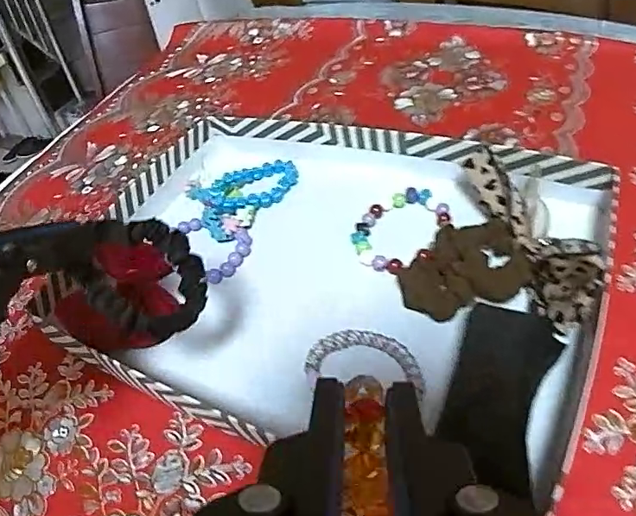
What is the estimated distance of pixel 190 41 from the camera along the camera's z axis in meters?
0.708

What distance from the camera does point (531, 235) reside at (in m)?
0.290

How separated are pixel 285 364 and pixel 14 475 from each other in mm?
189

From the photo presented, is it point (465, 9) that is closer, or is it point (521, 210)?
point (521, 210)

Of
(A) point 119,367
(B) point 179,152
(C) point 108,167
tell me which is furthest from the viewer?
(C) point 108,167

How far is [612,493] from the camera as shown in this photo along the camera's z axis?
0.640 feet

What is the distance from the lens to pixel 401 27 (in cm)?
56.6

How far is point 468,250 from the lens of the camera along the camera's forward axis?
11.07 inches

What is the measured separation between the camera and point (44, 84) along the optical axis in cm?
220.2

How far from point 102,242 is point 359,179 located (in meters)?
0.209

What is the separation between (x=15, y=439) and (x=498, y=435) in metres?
0.289

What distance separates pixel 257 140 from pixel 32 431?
0.920 ft

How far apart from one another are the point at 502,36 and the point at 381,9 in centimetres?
20.0

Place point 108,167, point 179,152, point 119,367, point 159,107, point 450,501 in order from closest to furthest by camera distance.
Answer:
point 450,501 → point 119,367 → point 179,152 → point 108,167 → point 159,107

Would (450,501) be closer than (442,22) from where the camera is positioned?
Yes

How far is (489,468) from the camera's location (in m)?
0.189

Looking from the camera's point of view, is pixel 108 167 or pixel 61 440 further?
pixel 108 167

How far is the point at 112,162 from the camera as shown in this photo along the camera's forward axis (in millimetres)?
506

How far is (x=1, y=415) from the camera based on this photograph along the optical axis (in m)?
0.306

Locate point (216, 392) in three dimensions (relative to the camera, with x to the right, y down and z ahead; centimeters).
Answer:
(-5.7, 7.4, 28.5)

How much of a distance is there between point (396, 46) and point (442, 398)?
426mm

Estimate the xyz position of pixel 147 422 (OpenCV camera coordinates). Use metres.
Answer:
(-0.098, 0.093, 0.281)

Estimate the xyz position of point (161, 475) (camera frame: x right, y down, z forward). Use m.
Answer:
(-0.084, 0.115, 0.256)
